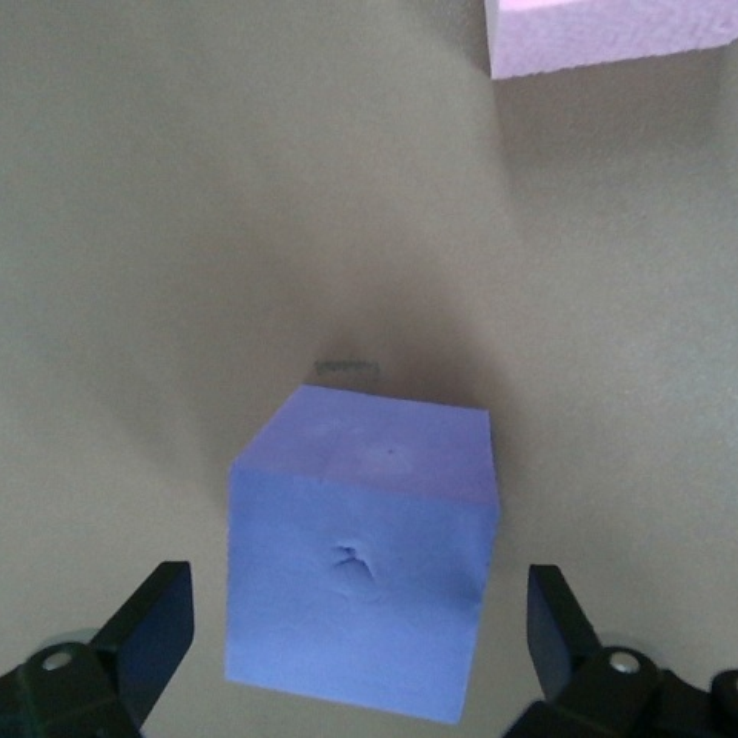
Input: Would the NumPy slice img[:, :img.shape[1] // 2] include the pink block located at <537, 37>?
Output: no
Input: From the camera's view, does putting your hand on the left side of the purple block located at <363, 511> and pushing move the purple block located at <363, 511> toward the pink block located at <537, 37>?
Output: yes
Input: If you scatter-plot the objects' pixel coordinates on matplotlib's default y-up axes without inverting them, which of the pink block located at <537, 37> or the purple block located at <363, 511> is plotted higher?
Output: the purple block
